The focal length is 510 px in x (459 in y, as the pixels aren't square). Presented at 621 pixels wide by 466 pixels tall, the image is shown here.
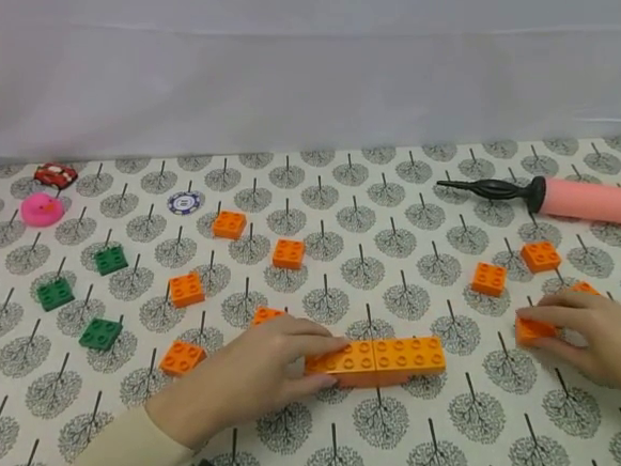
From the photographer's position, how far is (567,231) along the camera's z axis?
24.18 inches

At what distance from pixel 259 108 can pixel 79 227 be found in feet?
0.927

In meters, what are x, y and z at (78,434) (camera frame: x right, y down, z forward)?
(-0.209, 0.201, 0.491)

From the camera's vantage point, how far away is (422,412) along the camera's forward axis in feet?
1.597

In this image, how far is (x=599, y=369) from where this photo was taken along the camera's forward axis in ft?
1.422

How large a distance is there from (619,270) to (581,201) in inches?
3.77

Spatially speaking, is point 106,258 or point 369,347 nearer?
point 369,347

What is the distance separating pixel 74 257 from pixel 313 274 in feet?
0.941

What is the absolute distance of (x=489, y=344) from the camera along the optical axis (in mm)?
524

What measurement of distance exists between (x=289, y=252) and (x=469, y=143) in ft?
1.088

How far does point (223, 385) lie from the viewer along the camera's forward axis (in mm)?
395

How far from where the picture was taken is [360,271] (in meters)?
0.593

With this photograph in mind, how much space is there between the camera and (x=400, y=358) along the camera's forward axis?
1.544 ft

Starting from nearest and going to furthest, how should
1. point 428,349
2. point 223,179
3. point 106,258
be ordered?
point 428,349
point 106,258
point 223,179

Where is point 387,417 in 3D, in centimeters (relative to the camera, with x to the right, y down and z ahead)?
(7.2, 18.7, 48.6)

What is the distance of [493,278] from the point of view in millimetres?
552

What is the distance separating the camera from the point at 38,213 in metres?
0.654

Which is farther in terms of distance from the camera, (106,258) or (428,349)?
(106,258)

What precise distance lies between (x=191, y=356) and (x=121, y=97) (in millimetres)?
367

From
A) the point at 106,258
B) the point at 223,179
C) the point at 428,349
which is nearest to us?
the point at 428,349

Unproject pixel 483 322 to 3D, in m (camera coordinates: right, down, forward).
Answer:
(0.183, 0.104, 0.541)

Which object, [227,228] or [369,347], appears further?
[227,228]

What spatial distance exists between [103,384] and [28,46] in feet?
1.389
